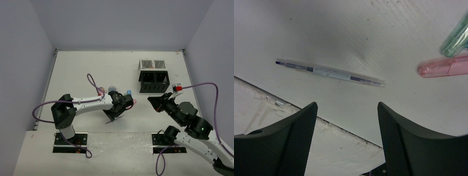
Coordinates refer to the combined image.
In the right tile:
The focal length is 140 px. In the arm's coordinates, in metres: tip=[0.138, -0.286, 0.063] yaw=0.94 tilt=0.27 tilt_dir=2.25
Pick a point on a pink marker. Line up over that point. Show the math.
Pink marker: pixel (444, 66)
Going straight down, the gripper lands at: (343, 82)
Error right in the picture ≈ 0.132 m
Error up in the picture ≈ 0.027 m
Picture right, in the arm's axes = (cos(yaw), sin(yaw)) = (cos(0.94), sin(0.94)) = (0.590, 0.808)
Picture up, in the arm's axes = (-sin(yaw), cos(yaw)) = (-0.808, 0.590)
Move = error right × picture right + error up × picture up = 0.132 × (0.590, 0.808) + 0.027 × (-0.808, 0.590) = (0.056, 0.123) m
Goal = tip + move = (0.138, -0.286) + (0.056, 0.123) = (0.194, -0.163) m
Length of the move = √(0.056² + 0.123²) = 0.135 m
Lined up before the move (within 0.02 m)? 0.135 ≥ 0.02, so no
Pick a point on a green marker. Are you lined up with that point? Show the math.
Green marker: pixel (455, 38)
Going straight down, the gripper lands at: (343, 82)
Error right in the picture ≈ 0.132 m
Error up in the picture ≈ 0.062 m
Picture right, in the arm's axes = (cos(yaw), sin(yaw)) = (cos(0.94), sin(0.94)) = (0.590, 0.808)
Picture up, in the arm's axes = (-sin(yaw), cos(yaw)) = (-0.808, 0.590)
Move = error right × picture right + error up × picture up = 0.132 × (0.590, 0.808) + 0.062 × (-0.808, 0.590) = (0.028, 0.143) m
Goal = tip + move = (0.138, -0.286) + (0.028, 0.143) = (0.166, -0.143) m
Length of the move = √(0.028² + 0.143²) = 0.146 m
Lined up (within 0.02 m)? 0.146 ≥ 0.02, so no
